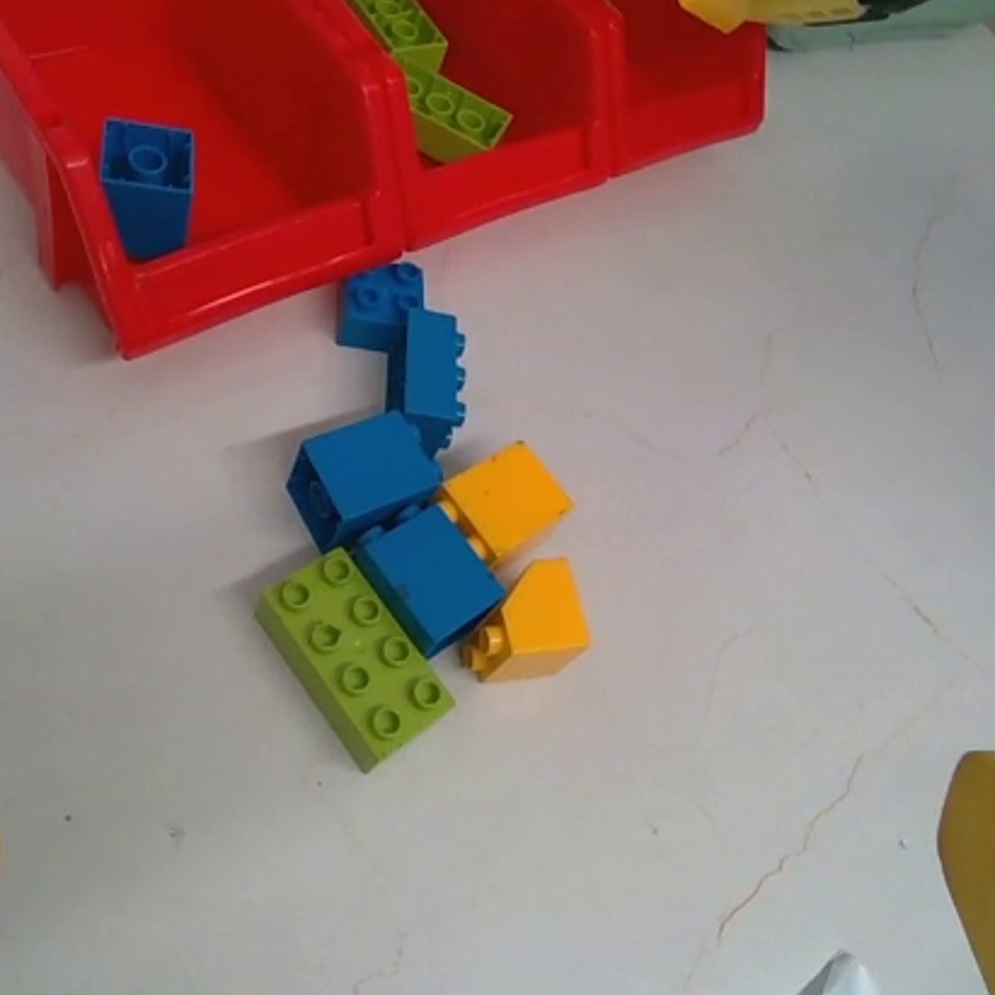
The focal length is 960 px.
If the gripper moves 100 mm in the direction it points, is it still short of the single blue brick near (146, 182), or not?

Yes

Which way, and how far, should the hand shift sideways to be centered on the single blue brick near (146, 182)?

11.2 cm to the left, more or less.

